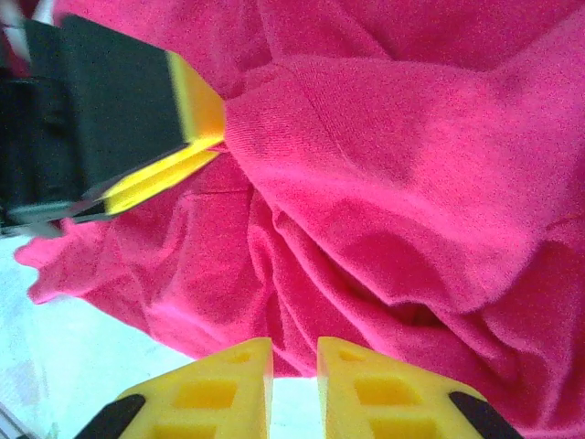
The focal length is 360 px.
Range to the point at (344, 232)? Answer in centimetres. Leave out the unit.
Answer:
13.1
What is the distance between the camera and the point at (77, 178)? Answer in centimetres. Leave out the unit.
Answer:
11.5
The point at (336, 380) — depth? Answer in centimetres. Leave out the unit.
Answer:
6.8
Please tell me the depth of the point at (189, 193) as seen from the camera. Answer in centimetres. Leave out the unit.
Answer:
21.7
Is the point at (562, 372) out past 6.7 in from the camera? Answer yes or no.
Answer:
No.
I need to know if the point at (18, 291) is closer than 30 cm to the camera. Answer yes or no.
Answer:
No.
